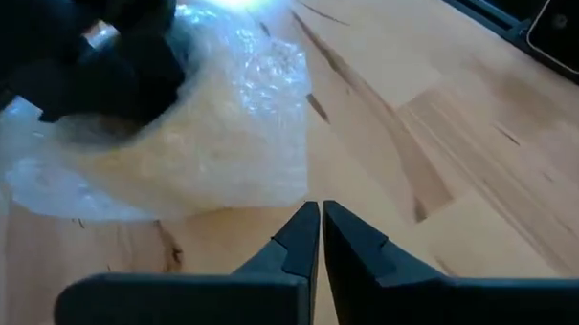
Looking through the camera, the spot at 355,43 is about 0.26 meters away.
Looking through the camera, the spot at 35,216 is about 0.27 meters away.
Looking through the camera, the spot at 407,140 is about 0.21 meters away.
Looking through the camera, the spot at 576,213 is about 0.16 meters away.
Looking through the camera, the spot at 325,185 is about 0.21 meters away.
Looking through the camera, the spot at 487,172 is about 0.18 meters away.
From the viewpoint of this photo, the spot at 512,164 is 0.18 meters away.
